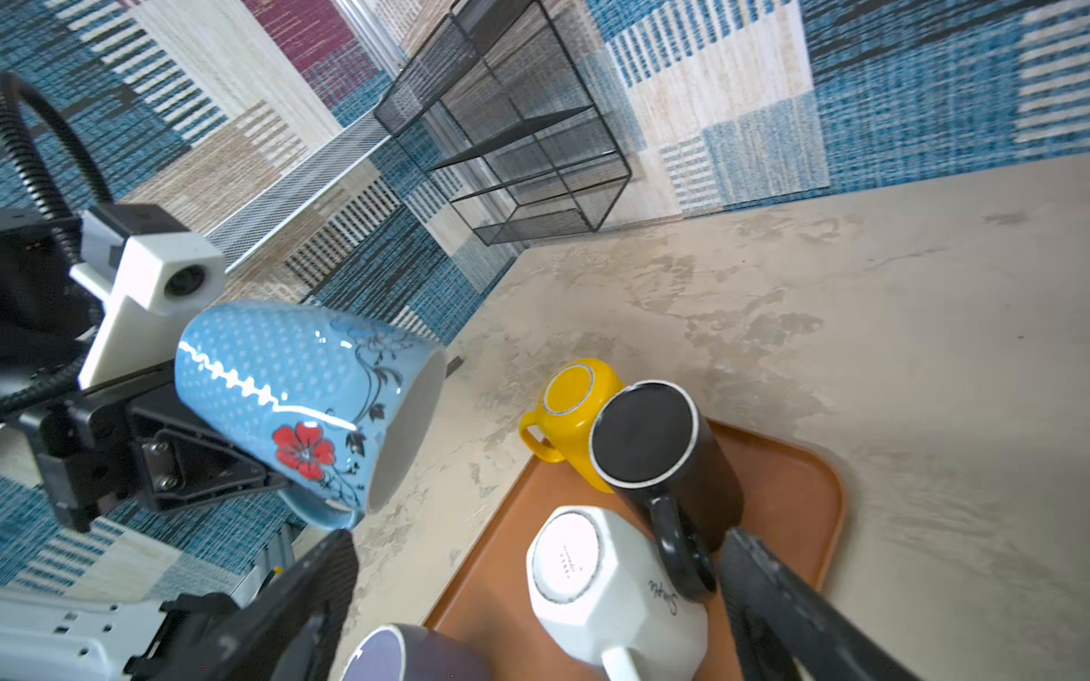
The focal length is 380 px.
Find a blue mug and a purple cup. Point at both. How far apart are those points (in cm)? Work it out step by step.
Blue mug: pixel (312, 384), depth ~ 15.8 cm
Purple cup: pixel (403, 651), depth ~ 27.0 cm
Offset across the image ~ 19.0 cm
Depth offset = 27.0 - 15.8 = 11.2 cm
Straight-line distance = sqrt(offset across the image**2 + depth offset**2) = sqrt(19.0**2 + 11.2**2) = 22.1 cm
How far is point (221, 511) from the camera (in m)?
0.659
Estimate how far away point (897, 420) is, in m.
0.265
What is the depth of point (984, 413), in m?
0.242
